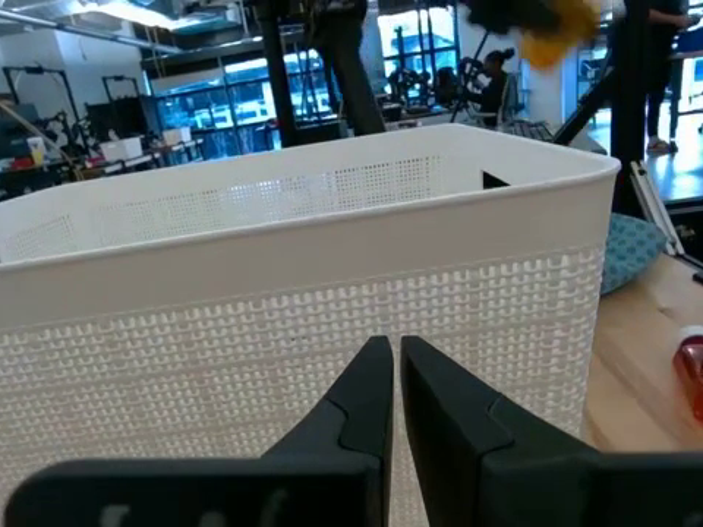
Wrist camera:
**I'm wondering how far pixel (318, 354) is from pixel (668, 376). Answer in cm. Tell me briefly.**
A string stretched from pixel (668, 376) to pixel (318, 354) would measure 35.6 centimeters.

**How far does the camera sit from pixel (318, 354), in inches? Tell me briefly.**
From where the picture was taken, pixel (318, 354) is about 6.7 inches away.

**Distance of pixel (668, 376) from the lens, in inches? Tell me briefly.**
The camera sees pixel (668, 376) at a depth of 15.4 inches.

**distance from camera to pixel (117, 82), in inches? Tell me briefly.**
In this image, the depth of pixel (117, 82) is roughly 192.0 inches.

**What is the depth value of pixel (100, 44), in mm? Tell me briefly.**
From where the picture was taken, pixel (100, 44) is about 4828 millimeters away.

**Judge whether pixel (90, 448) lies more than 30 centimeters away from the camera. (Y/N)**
N.

